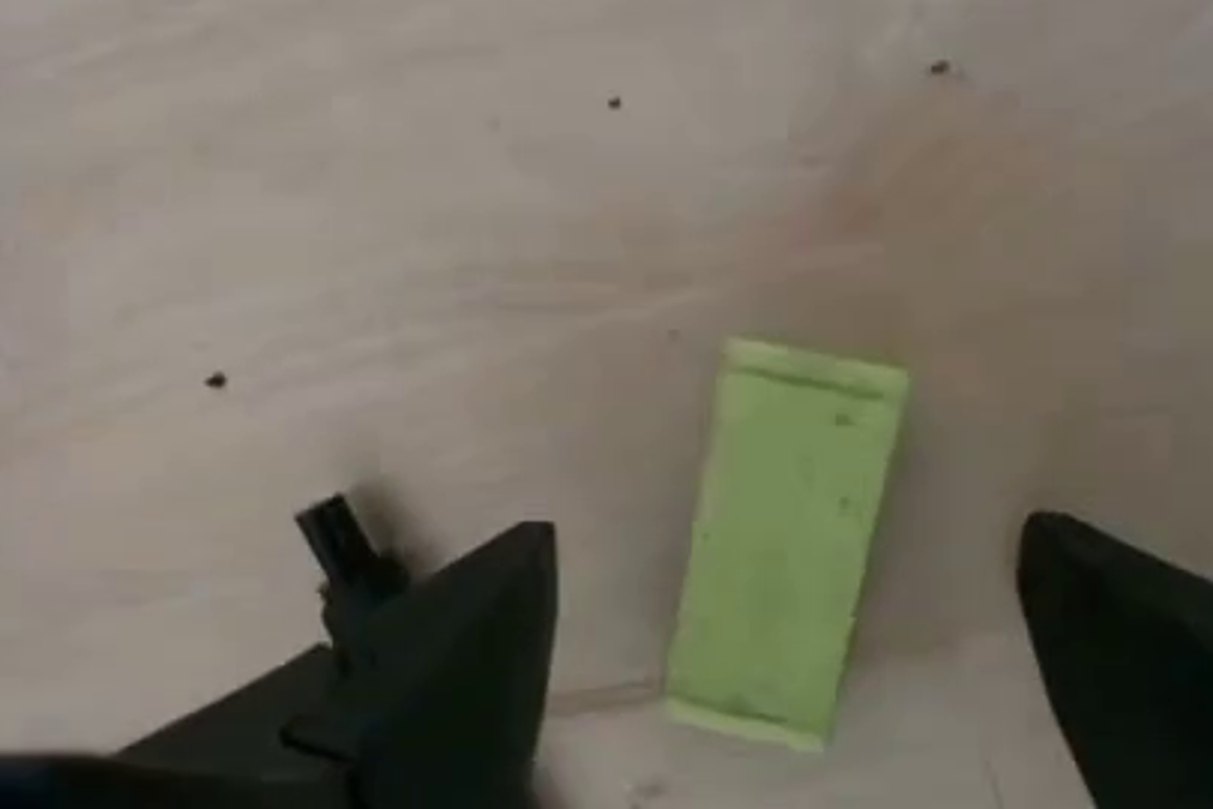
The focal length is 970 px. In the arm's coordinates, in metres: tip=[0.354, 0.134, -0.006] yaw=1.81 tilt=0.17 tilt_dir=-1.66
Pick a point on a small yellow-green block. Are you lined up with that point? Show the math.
Small yellow-green block: at (780, 546)
Going straight down, the gripper lands at: (790, 554)
Gap right in the picture ≈ -0.002 m
Gap up in the picture ≈ 0.000 m
Picture right, in the arm's axes = (cos(yaw), sin(yaw)) = (cos(1.81), sin(1.81)) = (-0.237, 0.972)
Picture up, in the arm's axes = (-sin(yaw), cos(yaw)) = (-0.972, -0.237)
Move = gap right × picture right + gap up × picture up = -0.002 × (-0.237, 0.972) + 0.000 × (-0.972, -0.237) = (0.000, -0.002) m
Goal = tip + move = (0.354, 0.134) + (0.000, -0.002) = (0.354, 0.132) m
Length of the move = √(0.000² + (-0.002)²) = 0.002 m
Lined up (within 0.02 m)? 0.002 < 0.02, so yes
